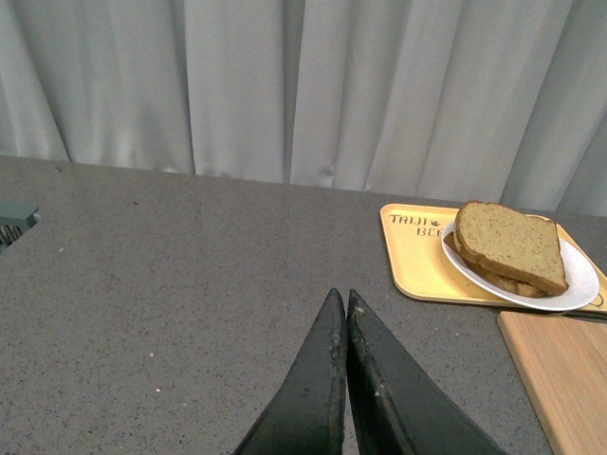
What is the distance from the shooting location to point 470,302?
1.587 feet

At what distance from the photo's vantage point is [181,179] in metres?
0.72

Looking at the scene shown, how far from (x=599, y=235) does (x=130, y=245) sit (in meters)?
0.79

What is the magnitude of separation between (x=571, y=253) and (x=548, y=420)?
1.007 ft

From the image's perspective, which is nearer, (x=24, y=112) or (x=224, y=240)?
(x=224, y=240)

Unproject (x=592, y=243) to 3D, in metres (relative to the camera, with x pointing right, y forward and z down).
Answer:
(0.495, 0.642, 0.017)

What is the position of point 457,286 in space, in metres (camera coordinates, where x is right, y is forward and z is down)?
(0.210, 0.513, 0.073)

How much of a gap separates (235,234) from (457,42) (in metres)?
0.45

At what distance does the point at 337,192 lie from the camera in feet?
2.36

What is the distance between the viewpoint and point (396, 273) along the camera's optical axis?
528 millimetres

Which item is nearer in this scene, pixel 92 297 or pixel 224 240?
pixel 92 297

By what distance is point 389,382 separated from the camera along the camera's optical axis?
0.217 ft

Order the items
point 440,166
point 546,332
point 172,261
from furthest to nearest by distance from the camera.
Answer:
point 440,166 → point 172,261 → point 546,332

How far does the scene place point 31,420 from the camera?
32.9 centimetres

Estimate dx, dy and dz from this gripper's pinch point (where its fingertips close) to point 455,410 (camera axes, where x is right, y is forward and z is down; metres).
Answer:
(0.015, -0.040, 0.011)

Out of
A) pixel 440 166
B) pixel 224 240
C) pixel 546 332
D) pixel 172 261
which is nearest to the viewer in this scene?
pixel 546 332

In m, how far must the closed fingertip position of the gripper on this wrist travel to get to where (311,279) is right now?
0.41

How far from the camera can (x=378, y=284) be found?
0.51 metres

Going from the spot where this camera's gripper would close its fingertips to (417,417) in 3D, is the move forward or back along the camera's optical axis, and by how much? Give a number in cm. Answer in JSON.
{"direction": "back", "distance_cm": 4.2}

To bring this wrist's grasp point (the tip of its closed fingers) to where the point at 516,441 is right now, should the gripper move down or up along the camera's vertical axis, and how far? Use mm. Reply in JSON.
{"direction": "down", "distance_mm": 173}

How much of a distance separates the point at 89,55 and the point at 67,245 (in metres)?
0.34

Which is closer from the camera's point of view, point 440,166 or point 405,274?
point 405,274

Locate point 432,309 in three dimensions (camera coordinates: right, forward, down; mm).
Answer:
(164, 480, 97)

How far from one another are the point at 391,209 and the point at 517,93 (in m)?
0.27

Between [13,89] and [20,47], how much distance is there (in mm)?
80

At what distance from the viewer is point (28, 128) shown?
70.9cm

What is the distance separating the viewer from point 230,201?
2.179ft
